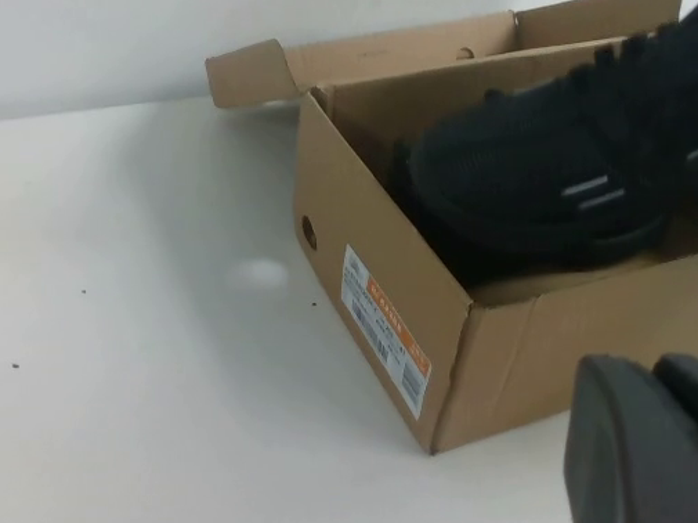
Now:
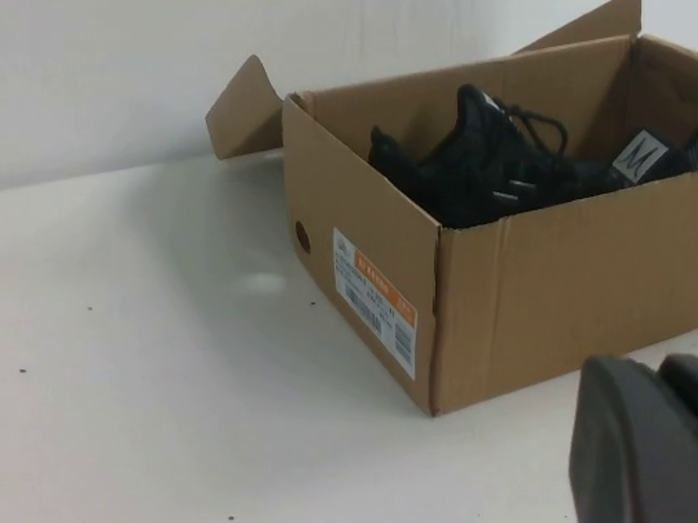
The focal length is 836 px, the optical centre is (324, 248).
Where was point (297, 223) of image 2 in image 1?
[305, 218]
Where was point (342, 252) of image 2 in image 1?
[353, 271]
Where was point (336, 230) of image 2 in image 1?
[350, 248]
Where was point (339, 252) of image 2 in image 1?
[350, 269]
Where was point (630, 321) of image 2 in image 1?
hidden
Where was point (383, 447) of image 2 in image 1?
[382, 489]
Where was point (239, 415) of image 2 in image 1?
[242, 439]
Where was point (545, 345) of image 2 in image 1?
[547, 393]
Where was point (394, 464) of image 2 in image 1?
[393, 509]
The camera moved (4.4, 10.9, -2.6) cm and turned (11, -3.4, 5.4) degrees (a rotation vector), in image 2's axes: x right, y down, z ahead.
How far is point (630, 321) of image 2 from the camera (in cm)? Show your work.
Match in image 1: hidden, so can't triangulate
Depth by eye ≈ 52.4 cm
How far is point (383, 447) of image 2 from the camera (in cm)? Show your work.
Match in image 1: (382, 489)
Lens distortion: small
Without the rotation = (382, 489) rotated by (-11, 3.4, -5.4) degrees = (471, 668)
Parallax in y = 668 − 447 = 221 px
Pixels from centre = 668 − 248 = 420 px
Depth = (focal length × move down − pixels from centre × move ahead) / parallax = (836 × 10.9 − 420 × (-2.6)) / 221 = (9112.4 − (-1092)) / 221 = 10204.4 / 221 = 46.2 cm
